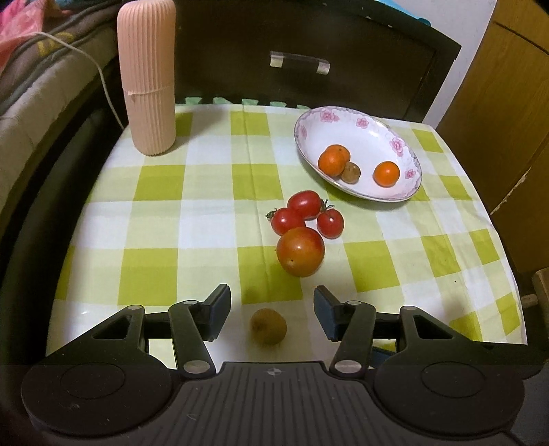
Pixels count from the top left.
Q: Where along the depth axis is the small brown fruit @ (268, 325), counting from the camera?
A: 7 in.
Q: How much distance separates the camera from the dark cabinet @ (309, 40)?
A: 11 in.
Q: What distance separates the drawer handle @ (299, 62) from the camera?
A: 12 in.
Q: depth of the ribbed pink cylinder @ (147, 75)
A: 7 in.
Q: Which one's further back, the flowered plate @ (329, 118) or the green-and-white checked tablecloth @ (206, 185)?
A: The flowered plate.
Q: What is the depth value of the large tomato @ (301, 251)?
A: 8 in.
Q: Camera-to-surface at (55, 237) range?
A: 7 in.
